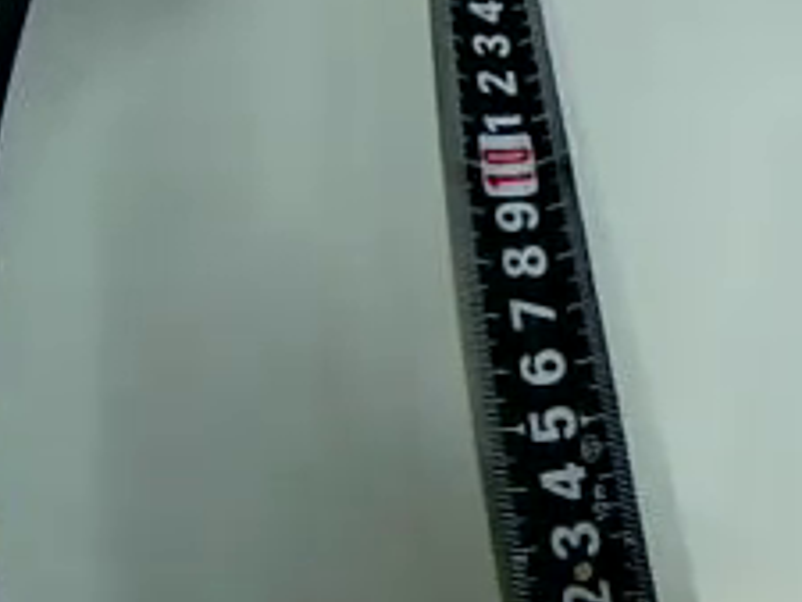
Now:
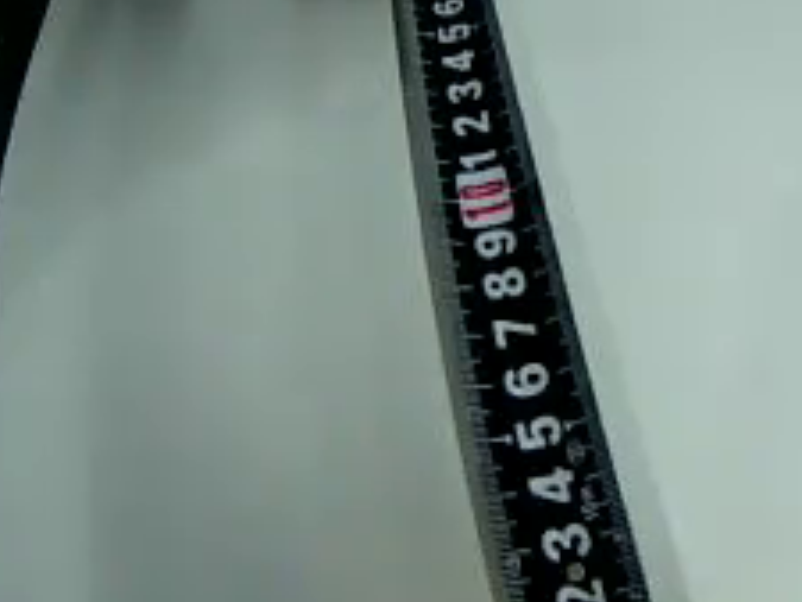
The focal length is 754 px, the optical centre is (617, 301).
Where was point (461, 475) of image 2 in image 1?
[459, 280]
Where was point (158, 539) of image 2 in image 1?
[162, 351]
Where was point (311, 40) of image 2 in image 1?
out of view
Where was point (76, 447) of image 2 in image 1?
[88, 268]
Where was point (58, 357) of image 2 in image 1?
[75, 186]
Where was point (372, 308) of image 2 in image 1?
[382, 125]
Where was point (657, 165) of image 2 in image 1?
[665, 2]
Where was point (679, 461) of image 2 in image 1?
[670, 274]
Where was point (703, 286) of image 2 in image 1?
[704, 113]
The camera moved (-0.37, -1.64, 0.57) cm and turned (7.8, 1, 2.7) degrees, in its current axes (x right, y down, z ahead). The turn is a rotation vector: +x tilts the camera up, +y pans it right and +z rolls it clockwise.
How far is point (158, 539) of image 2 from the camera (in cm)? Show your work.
Match in image 1: (162, 351)
Lens distortion: too large to triangulate
Depth ~ 13.8 cm
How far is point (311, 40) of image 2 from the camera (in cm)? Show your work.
Match in image 1: out of view, so can't triangulate
Depth ~ 19.1 cm
